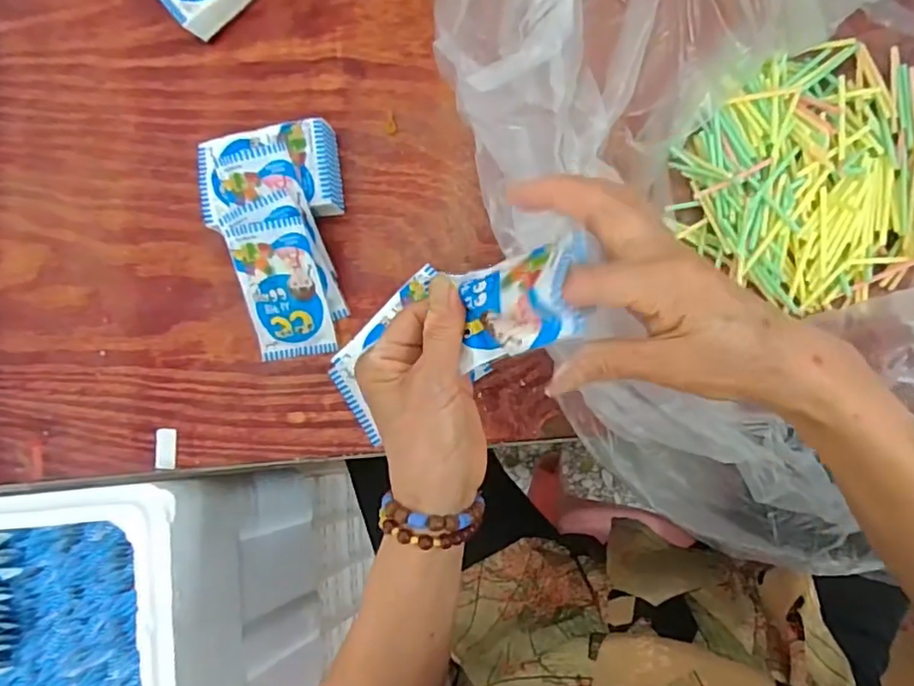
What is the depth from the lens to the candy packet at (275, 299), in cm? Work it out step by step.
Edge pixels: (268, 225), (309, 356)
Actual size across the view ~ 10.7 cm
Size in the image = sqrt((309 - 268)**2 + (356 - 225)**2) = 137 px
Focal length ~ 590 px
Depth = focal length * actual size / size in the image = 590 * 10.7 / 137 = 46.1 cm
